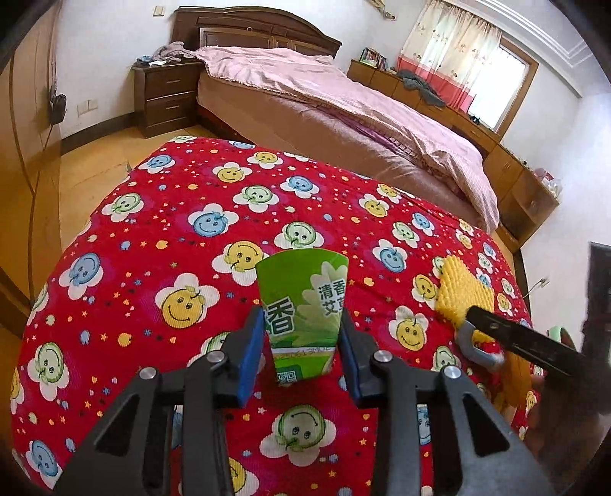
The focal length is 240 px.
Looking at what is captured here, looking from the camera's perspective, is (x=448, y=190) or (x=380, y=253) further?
(x=448, y=190)

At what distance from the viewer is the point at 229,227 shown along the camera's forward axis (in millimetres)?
179

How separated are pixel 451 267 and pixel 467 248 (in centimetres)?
11.0

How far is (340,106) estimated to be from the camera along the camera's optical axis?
2.770ft

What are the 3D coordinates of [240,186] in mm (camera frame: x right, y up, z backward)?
(-60, 64, -216)

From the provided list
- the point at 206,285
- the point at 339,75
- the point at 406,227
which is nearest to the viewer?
the point at 206,285

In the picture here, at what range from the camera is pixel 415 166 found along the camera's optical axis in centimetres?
75.5

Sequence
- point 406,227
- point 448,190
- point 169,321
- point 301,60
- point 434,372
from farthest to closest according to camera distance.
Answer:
point 301,60 → point 448,190 → point 406,227 → point 169,321 → point 434,372

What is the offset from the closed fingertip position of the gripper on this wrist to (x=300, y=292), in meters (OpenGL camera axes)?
(-0.001, 0.017, 0.024)

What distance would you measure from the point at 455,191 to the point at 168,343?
90.4cm

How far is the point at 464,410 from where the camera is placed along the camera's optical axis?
1.81 inches

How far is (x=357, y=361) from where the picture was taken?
7.8cm

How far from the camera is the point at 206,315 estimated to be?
128 mm

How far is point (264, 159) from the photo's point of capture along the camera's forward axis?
260 millimetres

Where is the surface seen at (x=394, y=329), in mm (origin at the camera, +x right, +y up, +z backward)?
(68, -57, -158)

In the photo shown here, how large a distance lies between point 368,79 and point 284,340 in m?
3.64

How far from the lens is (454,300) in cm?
17.4

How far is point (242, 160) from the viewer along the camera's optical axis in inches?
9.74

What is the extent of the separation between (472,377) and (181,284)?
9.51 inches

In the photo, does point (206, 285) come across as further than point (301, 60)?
No

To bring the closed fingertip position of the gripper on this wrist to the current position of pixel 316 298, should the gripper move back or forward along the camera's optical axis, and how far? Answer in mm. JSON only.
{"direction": "back", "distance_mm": 26}

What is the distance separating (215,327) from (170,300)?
34mm

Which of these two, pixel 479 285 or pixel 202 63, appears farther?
pixel 202 63

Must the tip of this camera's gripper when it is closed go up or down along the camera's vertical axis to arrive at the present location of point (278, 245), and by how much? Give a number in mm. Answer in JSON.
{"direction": "up", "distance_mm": 40}

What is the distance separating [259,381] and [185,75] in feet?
5.62

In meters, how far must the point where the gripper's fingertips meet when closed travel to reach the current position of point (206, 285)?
0.06

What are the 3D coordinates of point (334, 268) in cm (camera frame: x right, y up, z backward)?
(1.5, -0.8, -10.7)
